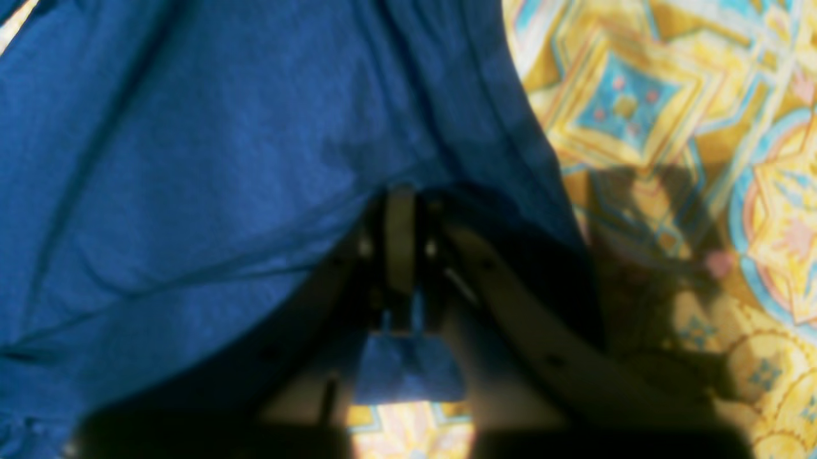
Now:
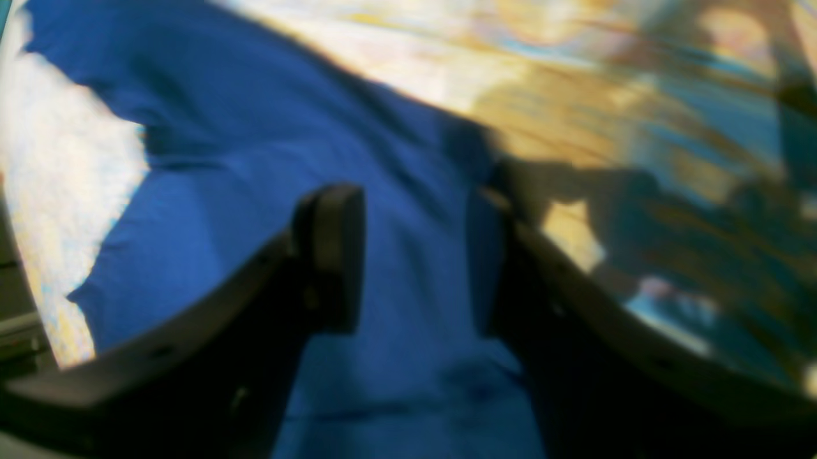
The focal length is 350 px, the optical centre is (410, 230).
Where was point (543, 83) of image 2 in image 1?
[782, 355]
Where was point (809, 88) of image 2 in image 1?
out of view
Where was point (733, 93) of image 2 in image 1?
out of view
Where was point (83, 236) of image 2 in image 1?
out of view
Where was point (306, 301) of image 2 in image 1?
on the gripper
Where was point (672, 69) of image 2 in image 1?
out of view
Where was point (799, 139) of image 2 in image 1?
out of view
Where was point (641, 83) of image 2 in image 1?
out of view
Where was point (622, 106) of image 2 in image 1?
out of view
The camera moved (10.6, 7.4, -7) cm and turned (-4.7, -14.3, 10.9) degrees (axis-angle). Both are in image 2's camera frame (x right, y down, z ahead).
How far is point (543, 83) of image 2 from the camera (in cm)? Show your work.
Same point in image 1: (782, 355)
Lens distortion: too large to triangulate
Depth ≈ 15.9 cm
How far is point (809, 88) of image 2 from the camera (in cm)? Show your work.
Same point in image 1: out of view, so can't triangulate
Depth ≈ 11.8 cm
